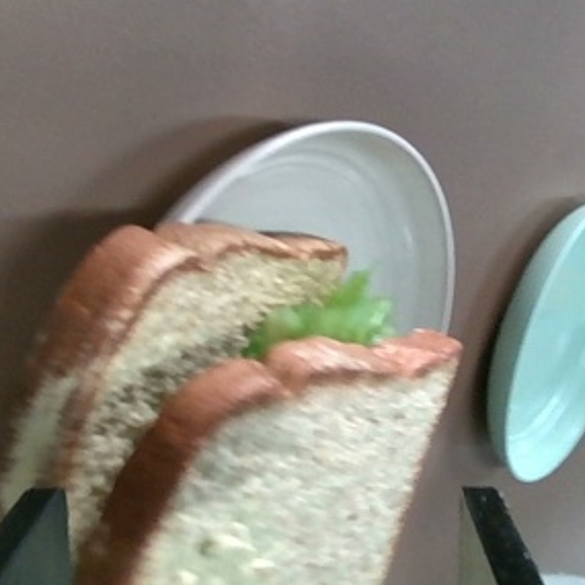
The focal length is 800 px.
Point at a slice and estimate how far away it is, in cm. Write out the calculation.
Location: (159, 306)
Opposite edges: (0, 479), (250, 232)
Size in the image = √((250 - 0)² + (479 - 232)²) = 351 px
Real size ≈ 9.1 cm
Depth = focal length × real size / size in the image = 800 × 9.1 / 351 = 20.7 cm
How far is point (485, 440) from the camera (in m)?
0.523
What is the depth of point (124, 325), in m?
0.182
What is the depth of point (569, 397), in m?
0.585
